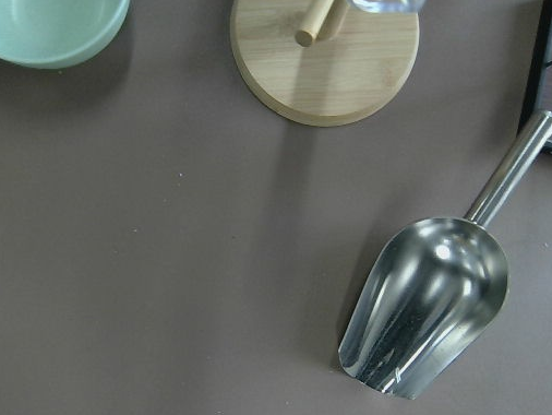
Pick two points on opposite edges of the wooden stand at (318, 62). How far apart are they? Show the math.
Physical size ≈ 14.0 cm
Endpoints: (236, 62), (414, 62)
Size in the image = 414 - 236 = 178 px
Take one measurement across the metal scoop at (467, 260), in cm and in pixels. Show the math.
Physical size ≈ 8.3 cm
Endpoints: (425, 218), (504, 297)
Size in the image = √((504 - 425)² + (297 - 218)²) = 112 px
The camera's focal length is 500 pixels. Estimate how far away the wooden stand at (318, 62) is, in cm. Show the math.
Distance = focal length · physical size / size in the image = 500 · 14.0 / 178 = 39.3 cm
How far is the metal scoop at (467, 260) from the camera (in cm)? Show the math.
Distance = focal length · physical size / size in the image = 500 · 8.3 / 112 = 37.1 cm
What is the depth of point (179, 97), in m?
0.402
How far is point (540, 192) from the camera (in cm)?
41.3
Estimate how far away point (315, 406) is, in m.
0.403
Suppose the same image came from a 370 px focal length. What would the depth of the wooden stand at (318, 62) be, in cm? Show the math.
Distance = focal length · physical size / size in the image = 370 · 14.0 / 178 = 29.1 cm
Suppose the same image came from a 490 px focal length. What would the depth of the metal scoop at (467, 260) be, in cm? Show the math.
Distance = focal length · physical size / size in the image = 490 · 8.3 / 112 = 36.3 cm
